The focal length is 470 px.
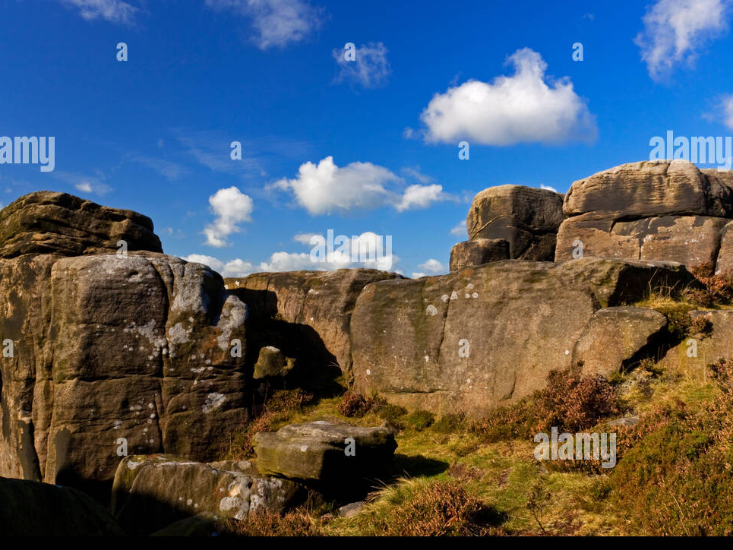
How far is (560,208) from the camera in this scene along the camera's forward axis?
16.9m

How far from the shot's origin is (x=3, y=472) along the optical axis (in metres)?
11.9

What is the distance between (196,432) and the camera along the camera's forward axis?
1113cm

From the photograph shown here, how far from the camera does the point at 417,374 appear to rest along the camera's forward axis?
11.9 m

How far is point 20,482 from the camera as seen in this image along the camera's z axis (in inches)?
196

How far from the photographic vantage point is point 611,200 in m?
15.3

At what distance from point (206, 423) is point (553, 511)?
8107 millimetres

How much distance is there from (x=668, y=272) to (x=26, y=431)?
50.8 ft

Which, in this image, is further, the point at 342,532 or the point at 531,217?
the point at 531,217

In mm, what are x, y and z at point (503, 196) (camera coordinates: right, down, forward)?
(4719, -2707, 16440)

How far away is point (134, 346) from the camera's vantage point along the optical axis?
36.4 ft

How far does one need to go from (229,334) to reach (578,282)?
840 cm

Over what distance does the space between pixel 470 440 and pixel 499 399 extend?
4.01 ft

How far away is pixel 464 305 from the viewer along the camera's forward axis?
38.4 ft

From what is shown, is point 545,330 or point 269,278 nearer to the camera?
point 545,330

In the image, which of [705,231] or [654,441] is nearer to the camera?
[654,441]

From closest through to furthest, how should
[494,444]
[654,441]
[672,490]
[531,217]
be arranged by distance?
[672,490], [654,441], [494,444], [531,217]

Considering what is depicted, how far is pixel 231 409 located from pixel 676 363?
384 inches

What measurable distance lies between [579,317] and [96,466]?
11231 mm

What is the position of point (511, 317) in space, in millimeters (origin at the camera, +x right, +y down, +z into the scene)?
(3312, 975, 10811)

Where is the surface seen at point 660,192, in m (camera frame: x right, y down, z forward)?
(9.02, -2.52, 14.76)

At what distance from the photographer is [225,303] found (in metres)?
12.3

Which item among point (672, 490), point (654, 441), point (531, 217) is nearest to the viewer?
point (672, 490)
